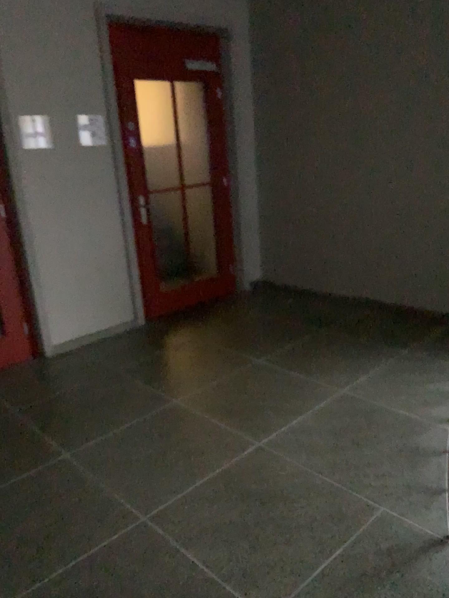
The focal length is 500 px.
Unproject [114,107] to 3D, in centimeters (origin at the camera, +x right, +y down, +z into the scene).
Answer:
(-84, -143, 387)

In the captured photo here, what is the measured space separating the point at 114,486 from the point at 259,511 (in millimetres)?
666

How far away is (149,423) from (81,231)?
1.76 meters

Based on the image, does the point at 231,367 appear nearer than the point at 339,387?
No

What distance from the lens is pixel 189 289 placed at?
4.71 meters

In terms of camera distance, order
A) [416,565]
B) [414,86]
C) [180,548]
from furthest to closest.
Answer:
[414,86] > [180,548] > [416,565]

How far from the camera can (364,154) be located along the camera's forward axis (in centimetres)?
405

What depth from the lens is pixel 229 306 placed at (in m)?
4.59

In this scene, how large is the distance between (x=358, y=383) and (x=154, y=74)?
2936 millimetres

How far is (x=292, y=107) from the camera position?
4449mm

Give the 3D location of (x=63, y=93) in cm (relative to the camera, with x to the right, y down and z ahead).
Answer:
(-114, -141, 355)

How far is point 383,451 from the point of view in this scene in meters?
2.35

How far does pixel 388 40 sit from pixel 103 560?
377 cm

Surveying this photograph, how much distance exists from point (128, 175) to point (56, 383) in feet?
5.77

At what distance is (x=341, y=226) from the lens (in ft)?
14.4

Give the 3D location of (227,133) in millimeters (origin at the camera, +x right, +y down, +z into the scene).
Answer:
(31, -1490, 4691)

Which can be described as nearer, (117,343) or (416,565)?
(416,565)

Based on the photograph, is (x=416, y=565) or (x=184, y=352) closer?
(x=416, y=565)

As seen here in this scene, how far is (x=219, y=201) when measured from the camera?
15.8ft

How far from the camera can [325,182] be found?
173 inches

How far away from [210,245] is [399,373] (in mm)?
2460

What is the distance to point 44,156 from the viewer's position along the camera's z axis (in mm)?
3527

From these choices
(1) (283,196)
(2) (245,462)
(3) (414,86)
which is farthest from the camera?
(1) (283,196)
